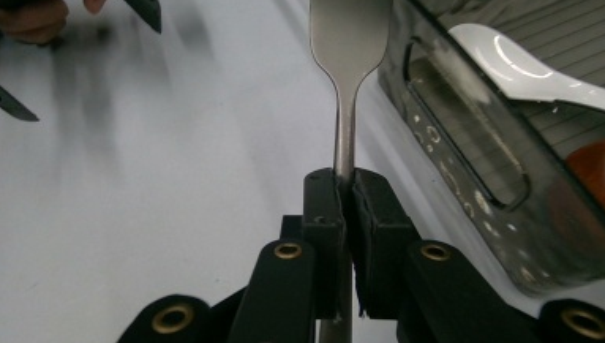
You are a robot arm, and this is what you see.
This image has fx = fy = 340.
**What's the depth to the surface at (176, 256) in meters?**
0.187 m.

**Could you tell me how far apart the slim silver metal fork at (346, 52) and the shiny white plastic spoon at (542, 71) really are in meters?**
0.149 m.

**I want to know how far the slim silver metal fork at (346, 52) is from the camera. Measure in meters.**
0.097 m.

